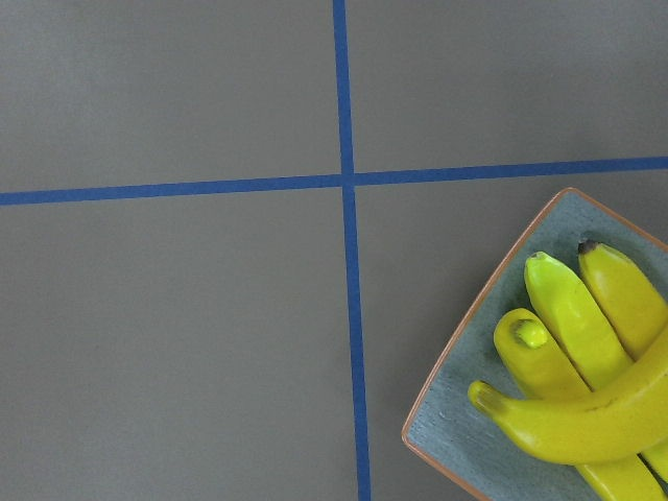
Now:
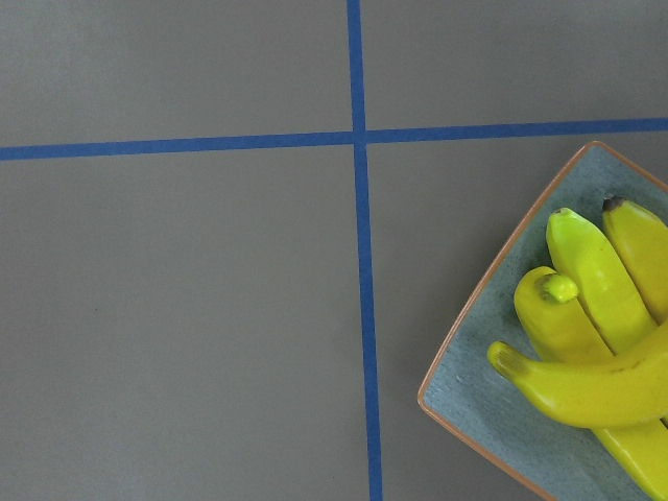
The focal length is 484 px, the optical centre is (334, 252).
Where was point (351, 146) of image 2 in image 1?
[340, 188]
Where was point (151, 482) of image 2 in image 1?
out of view
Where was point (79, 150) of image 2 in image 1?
[82, 194]
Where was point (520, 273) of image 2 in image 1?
[500, 313]
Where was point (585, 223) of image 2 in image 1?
[559, 267]
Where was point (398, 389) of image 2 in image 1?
[387, 422]
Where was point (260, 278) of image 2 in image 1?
[253, 315]
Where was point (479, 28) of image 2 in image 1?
[461, 75]
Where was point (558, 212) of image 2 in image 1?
[535, 256]
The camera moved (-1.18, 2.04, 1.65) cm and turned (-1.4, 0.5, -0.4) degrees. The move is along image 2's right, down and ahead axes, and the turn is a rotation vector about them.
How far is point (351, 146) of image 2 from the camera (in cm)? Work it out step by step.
In image 1: (340, 188)
Lens distortion: small
Corrected for the turn = (340, 188) rotated by (1.4, -0.5, 0.4) degrees = (336, 176)
Disparity in y = 176 - 146 = 30 px
Pixels from centre = 176 - 252 = -76 px
Depth = (focal length · move down - pixels from centre · move ahead) / disparity = (484 · 2.04 - (-76) · 1.65) / 30 = (987.36 - (-125.4)) / 30 = 1112.76 / 30 = 37.1 cm
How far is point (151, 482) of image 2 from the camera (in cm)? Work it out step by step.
In image 1: out of view, so can't triangulate
Estimated depth ≈ 37.3 cm
